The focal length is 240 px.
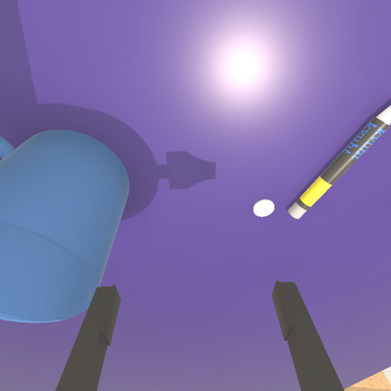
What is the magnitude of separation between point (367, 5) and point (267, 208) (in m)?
0.16

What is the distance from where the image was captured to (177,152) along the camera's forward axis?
0.639ft

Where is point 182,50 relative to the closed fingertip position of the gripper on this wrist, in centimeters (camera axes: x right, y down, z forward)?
(-0.9, -13.9, 3.3)

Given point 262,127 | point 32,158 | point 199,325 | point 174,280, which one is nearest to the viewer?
point 32,158

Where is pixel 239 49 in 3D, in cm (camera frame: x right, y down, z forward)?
(2.8, -9.3, 15.4)

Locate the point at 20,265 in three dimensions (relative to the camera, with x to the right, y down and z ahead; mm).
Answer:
(-127, 51, 176)

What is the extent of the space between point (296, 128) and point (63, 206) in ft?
0.56

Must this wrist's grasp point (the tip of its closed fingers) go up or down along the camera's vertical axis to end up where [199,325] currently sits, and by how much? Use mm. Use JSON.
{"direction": "down", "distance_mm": 151}

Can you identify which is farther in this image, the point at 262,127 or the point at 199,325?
the point at 199,325

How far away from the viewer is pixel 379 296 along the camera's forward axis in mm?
337

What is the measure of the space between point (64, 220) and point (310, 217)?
0.22 m

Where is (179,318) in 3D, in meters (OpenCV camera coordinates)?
(-0.024, 0.178, 0.353)

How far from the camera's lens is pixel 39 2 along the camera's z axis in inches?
5.39

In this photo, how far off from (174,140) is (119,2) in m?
0.09

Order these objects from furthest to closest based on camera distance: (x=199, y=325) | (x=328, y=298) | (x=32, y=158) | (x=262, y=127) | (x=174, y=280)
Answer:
(x=199, y=325)
(x=328, y=298)
(x=174, y=280)
(x=262, y=127)
(x=32, y=158)

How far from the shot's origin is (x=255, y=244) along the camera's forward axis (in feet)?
0.87

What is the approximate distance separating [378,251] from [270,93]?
235 mm

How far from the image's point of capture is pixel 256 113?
0.586 ft

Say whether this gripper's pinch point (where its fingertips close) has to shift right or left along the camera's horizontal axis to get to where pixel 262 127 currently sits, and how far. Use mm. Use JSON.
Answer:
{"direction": "right", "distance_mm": 51}

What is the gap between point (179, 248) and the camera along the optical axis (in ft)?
0.86

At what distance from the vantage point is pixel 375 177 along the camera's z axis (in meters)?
0.22

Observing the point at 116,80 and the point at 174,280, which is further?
the point at 174,280

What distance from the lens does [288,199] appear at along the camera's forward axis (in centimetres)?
22.8

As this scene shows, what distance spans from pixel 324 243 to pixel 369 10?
0.682ft

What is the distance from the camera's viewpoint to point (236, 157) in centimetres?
20.0

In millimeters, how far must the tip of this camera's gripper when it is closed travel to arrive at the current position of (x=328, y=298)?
299
